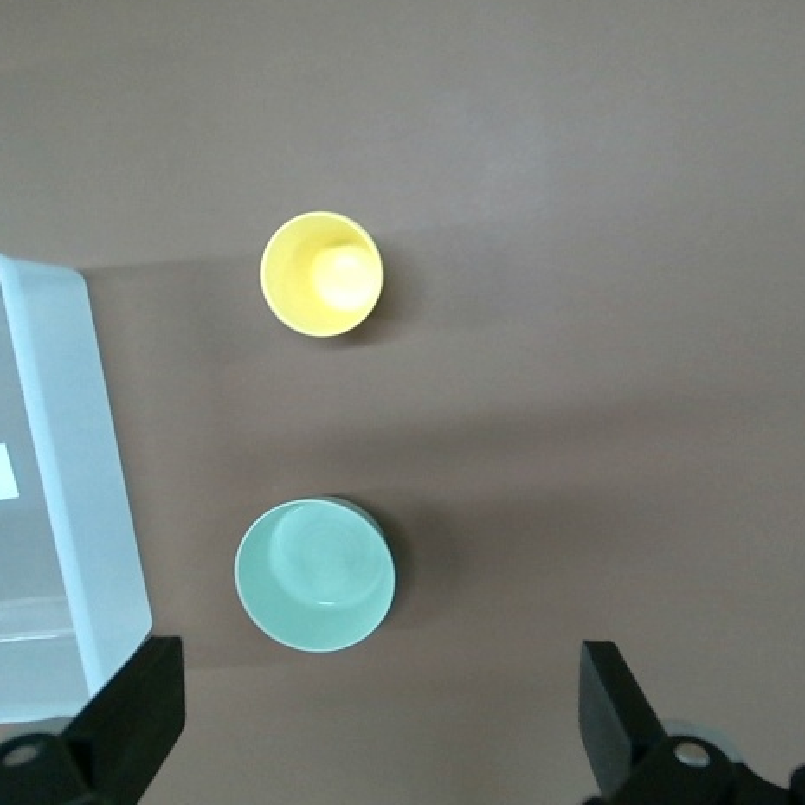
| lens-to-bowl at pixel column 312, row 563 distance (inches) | 21.1 |
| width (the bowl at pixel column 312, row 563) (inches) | 4.7 |
